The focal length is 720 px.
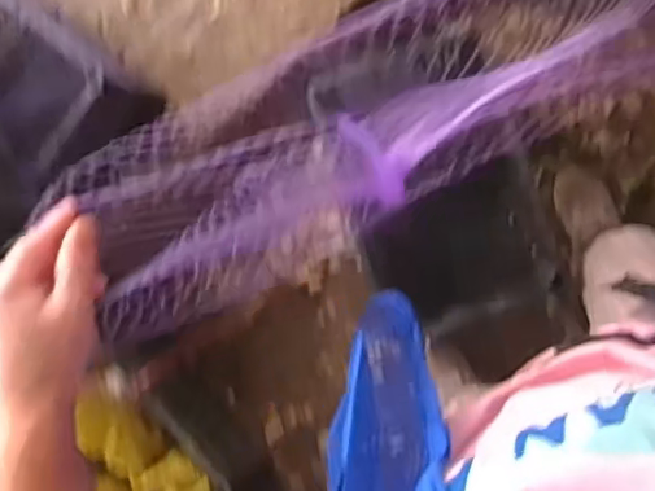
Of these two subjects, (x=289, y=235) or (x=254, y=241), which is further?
(x=289, y=235)

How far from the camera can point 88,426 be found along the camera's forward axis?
123.5 centimetres

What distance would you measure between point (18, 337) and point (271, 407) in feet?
3.410

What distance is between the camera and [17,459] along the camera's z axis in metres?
0.394

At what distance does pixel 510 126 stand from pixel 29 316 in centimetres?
30.2

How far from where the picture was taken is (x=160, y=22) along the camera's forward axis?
127.6cm

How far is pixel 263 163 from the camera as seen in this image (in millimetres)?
461

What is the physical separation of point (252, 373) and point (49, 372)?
102.7cm

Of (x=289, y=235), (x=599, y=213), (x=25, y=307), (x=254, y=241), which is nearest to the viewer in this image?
(x=25, y=307)

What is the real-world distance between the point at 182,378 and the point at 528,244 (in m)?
0.715

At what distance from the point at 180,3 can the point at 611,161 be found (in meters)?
0.817

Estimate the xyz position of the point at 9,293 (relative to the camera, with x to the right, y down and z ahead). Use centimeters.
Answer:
(-18.0, 2.7, 42.8)

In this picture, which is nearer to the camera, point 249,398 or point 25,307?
point 25,307

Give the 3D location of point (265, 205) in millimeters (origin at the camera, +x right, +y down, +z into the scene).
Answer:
(-42, -28, 494)

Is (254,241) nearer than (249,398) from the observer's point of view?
Yes

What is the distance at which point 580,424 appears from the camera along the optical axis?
0.887 feet

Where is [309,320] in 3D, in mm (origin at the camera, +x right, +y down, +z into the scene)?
(-33, 143, 1393)

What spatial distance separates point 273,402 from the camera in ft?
4.657

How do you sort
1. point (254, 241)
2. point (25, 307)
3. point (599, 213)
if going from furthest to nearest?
1. point (599, 213)
2. point (254, 241)
3. point (25, 307)

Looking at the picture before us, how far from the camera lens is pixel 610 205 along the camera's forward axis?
121.1cm

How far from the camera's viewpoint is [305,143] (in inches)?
17.96

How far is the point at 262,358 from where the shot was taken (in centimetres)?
141.5

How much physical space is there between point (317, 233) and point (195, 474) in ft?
1.551
